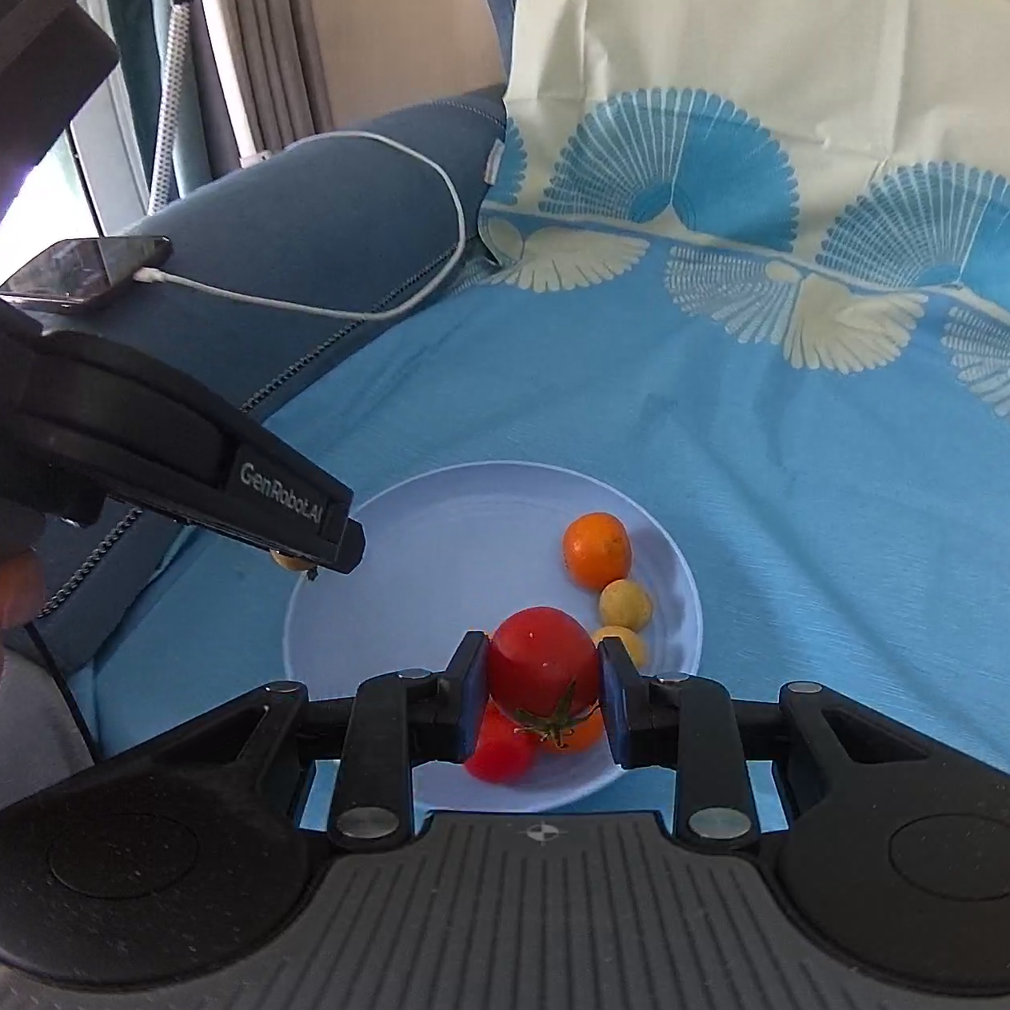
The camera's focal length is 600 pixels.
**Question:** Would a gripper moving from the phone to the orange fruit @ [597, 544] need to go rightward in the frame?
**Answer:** Yes.

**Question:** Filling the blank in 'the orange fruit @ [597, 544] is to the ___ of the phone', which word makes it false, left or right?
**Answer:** Left.

